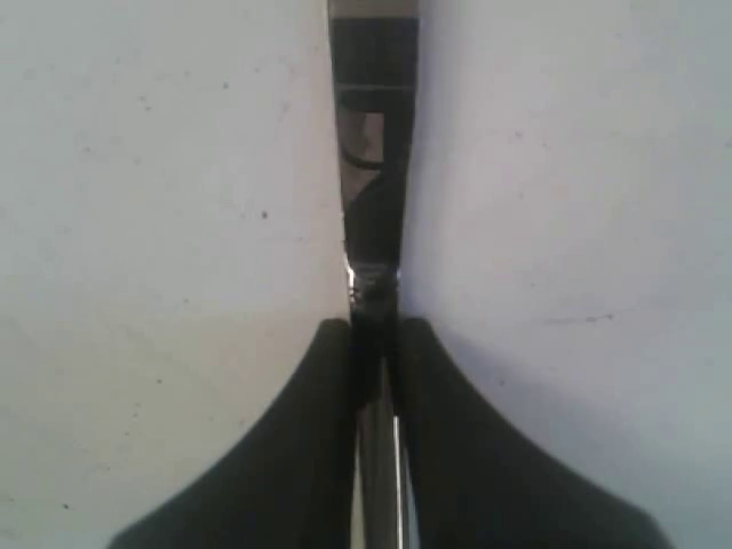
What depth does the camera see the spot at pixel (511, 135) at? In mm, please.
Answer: About 116 millimeters from the camera.
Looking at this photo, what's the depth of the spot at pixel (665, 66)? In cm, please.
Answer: Maybe 11.1 centimeters.
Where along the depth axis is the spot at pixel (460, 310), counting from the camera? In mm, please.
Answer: I'd say 127 millimeters.
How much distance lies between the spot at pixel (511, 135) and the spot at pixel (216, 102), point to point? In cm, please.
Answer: Best guess: 6.1 centimeters.
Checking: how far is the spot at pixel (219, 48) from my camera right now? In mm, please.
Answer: Somewhere near 114 millimeters.
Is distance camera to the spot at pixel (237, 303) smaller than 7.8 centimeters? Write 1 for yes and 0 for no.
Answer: 0
